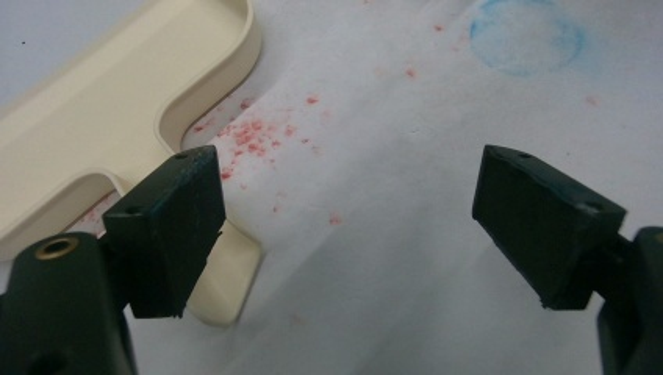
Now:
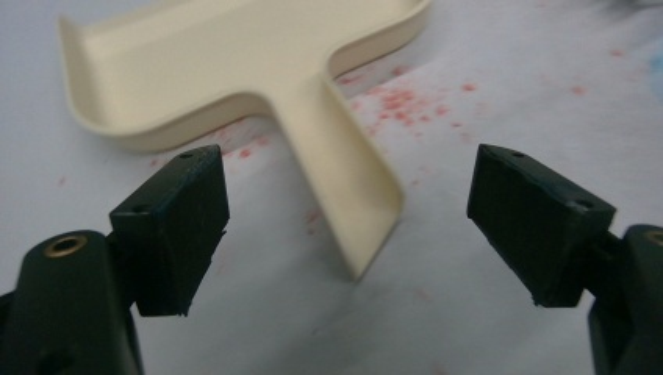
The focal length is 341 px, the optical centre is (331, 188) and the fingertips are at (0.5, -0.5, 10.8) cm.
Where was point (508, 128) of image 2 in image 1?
[354, 129]
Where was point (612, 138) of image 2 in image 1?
[448, 110]
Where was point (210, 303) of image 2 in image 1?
out of view
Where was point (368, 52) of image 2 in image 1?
[212, 93]
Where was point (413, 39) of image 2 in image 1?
[255, 67]
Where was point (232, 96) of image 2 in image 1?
[77, 181]
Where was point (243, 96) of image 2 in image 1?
[90, 177]
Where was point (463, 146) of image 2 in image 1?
[314, 159]
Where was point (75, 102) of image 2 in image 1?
out of view
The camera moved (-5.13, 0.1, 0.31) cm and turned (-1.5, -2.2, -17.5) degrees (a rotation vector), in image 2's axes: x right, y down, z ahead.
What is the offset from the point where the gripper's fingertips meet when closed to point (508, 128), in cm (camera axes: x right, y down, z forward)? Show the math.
In image 1: (354, 129)
Lens distortion: small
Without the rotation = (354, 129) rotated by (1.5, 2.2, 17.5) degrees = (385, 131)
Disparity in x = 385 − 508 = -123 px
Pixels from centre = 385 − 331 = 54 px
Depth = (focal length × move right − pixels from centre × move ahead) ÷ disparity = (341 × (-5.13) − 54 × 0.31) ÷ (-123) = (-1749.33 − 16.74) ÷ (-123) = -1766.07 ÷ (-123) = 14.4 cm
Right of the camera = (x − centre x) × depth ÷ focal length = (508 − 331) × 14.4 ÷ 341 = 7.5 cm
Down from the camera = (y − centre y) × depth ÷ focal length = (128 − 188) × 14.4 ÷ 341 = -2.5 cm
Offset = (right, down, depth) − fingertips = (7.5, -2.5, 14.4) − (0.5, -0.5, 10.8) = (7.0, -2.0, 3.6) cm
Between the fingers? no
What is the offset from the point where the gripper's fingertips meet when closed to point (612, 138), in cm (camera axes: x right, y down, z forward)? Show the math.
In image 1: (448, 110)
Lens distortion: small
Without the rotation = (448, 110) rotated by (1.5, 2.2, 17.5) degrees = (483, 141)
Disparity in x = 483 − 612 = -129 px
Pixels from centre = 483 − 331 = 152 px
Depth = (focal length × move right − pixels from centre × move ahead) ÷ disparity = (341 × (-5.13) − 152 × 0.31) ÷ (-129) = (-1749.33 − 47.12) ÷ (-129) = -1796.45 ÷ (-129) = 13.9 cm
Right of the camera ≈ 11.6 cm
Down from the camera ≈ -2.1 cm
Offset = (right, down, depth) − fingertips = (11.6, -2.1, 13.9) − (0.5, -0.5, 10.8) = (11.1, -1.6, 3.1) cm
Between the fingers? no
